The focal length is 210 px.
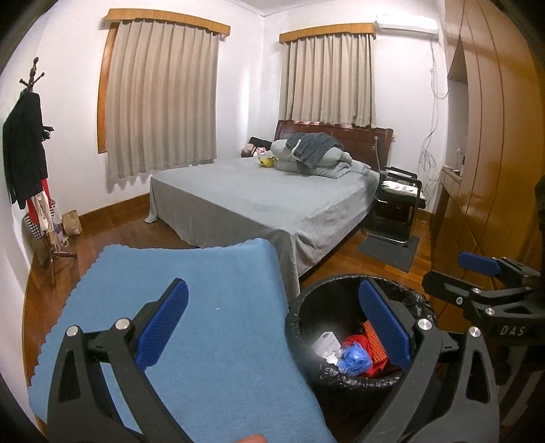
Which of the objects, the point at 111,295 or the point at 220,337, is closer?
the point at 220,337

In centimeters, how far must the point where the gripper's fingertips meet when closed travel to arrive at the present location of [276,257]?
54.9

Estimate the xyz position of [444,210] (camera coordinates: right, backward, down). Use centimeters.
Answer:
(155.7, -144.9, -11.4)

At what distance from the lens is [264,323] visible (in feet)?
1.284

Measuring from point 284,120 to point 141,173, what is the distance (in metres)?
2.233

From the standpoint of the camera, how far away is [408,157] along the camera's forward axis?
2.108 metres

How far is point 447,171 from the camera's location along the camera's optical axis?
4.946 feet

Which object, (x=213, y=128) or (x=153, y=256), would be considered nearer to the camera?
(x=153, y=256)

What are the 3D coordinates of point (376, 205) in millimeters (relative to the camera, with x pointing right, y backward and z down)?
(1139, -2129, -191)

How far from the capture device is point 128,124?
1.743m

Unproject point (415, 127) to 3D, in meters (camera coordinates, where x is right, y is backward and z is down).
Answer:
(1.714, -1.928, -1.169)

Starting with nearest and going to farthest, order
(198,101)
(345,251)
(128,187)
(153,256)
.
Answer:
(153,256) < (345,251) < (128,187) < (198,101)

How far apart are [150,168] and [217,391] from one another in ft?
8.463

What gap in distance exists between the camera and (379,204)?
216.1cm

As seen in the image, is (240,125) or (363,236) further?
(240,125)

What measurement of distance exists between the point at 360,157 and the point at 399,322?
2734mm

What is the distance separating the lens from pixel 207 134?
2653 millimetres

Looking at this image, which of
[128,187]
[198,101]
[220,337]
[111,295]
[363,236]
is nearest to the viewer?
[220,337]

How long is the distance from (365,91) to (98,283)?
118.54 inches

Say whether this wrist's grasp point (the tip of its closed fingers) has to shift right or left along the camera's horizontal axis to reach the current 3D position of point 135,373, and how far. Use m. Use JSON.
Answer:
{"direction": "left", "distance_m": 0.045}

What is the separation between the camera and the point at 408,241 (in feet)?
5.633

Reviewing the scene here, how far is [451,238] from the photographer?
39.66 inches

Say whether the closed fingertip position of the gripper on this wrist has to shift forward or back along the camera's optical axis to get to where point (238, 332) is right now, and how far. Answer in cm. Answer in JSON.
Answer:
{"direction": "forward", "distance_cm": 23.7}

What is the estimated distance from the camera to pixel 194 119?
2.411 metres

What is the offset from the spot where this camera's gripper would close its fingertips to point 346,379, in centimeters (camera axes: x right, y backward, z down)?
(11.2, -11.1, 20.5)

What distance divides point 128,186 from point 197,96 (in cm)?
147.4

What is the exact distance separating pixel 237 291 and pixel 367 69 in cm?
290.3
